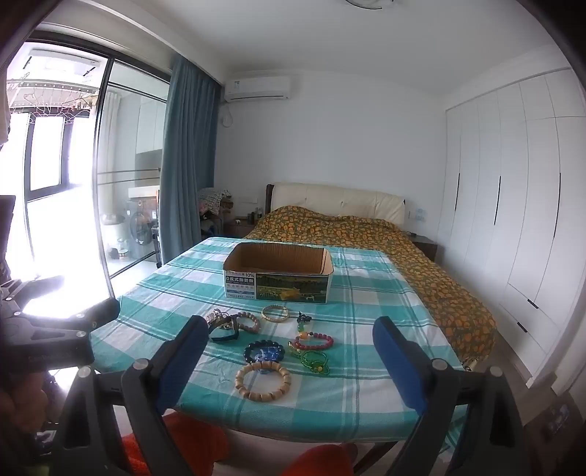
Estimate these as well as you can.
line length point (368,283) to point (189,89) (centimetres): 242
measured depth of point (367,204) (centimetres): 258
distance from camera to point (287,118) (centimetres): 253
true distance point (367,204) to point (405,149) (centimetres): 98
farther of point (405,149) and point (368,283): point (405,149)
